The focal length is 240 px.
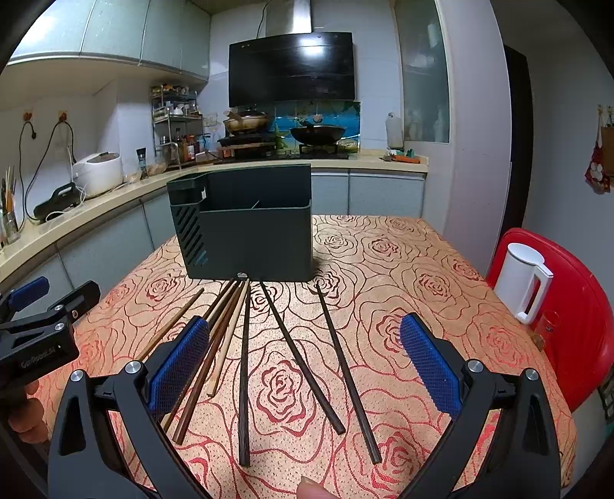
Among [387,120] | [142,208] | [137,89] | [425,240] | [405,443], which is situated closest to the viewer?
[405,443]

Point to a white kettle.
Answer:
(522,284)

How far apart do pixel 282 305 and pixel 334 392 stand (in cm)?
14.0

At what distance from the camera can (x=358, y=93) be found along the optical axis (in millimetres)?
1307

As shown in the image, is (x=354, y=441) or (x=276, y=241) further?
(x=276, y=241)

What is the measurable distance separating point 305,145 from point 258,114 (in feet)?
1.140

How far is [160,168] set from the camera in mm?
1159

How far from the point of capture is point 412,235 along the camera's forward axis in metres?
0.490

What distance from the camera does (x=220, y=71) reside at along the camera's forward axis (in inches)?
51.62

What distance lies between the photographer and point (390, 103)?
1303 millimetres

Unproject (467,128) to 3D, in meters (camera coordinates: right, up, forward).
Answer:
(0.611, 0.466, 0.639)

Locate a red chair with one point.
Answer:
(572, 307)

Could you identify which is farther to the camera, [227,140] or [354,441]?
[227,140]

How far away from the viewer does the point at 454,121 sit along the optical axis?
64.5cm

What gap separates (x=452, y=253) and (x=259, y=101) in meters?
1.467

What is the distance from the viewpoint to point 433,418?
0.470 feet

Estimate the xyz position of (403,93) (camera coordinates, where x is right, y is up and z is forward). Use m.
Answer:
(0.667, 1.066, 1.228)

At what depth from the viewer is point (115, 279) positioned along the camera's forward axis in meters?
0.640

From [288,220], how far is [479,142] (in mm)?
863
